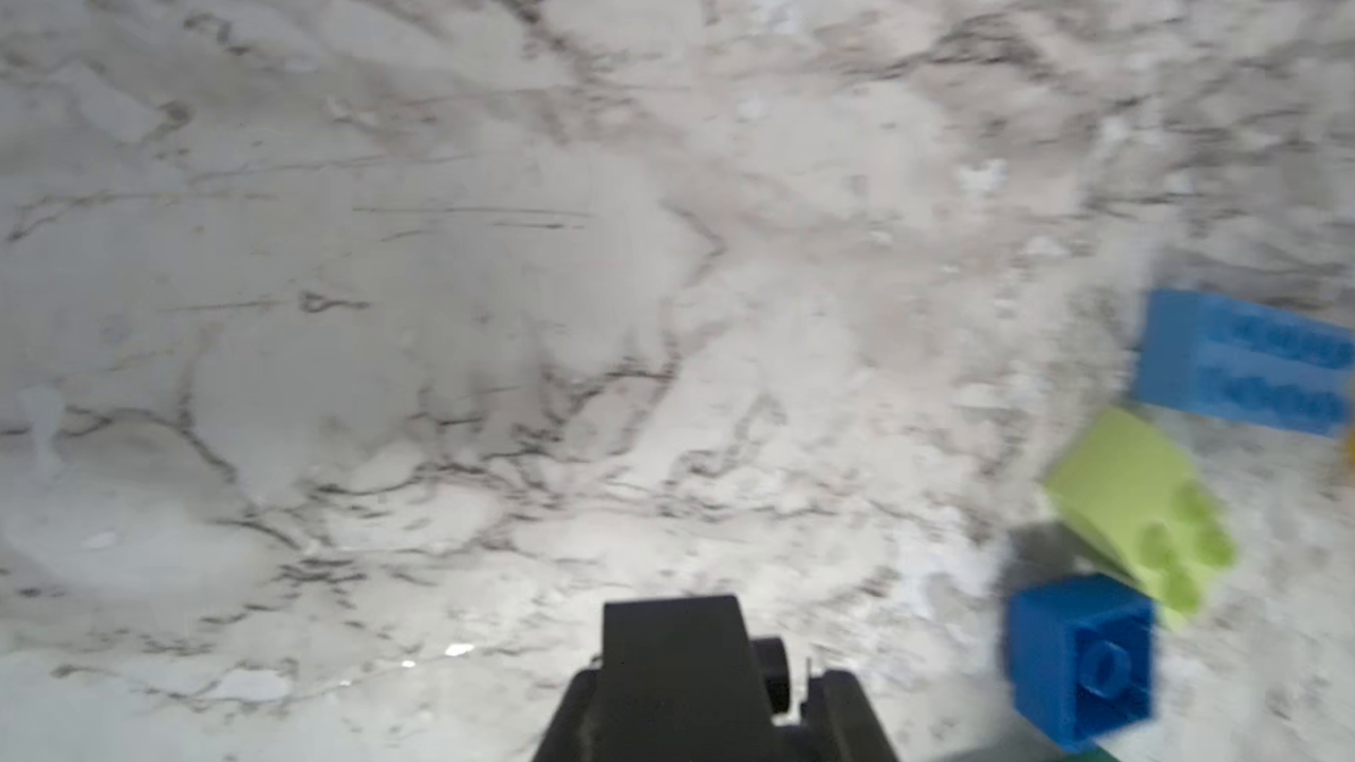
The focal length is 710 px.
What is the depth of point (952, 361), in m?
0.191
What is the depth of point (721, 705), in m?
0.080
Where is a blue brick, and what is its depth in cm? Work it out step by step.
Position in the image: (1236, 360)
Endpoints: (1238, 421), (1260, 306)
Span in the image = √((1260 - 1238)² + (421 - 306)²) = 117 px
Real span ≈ 3.1 cm
Depth = focal length × real span / span in the image = 710 × 3.1 / 117 = 18.8 cm
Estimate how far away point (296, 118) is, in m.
0.137
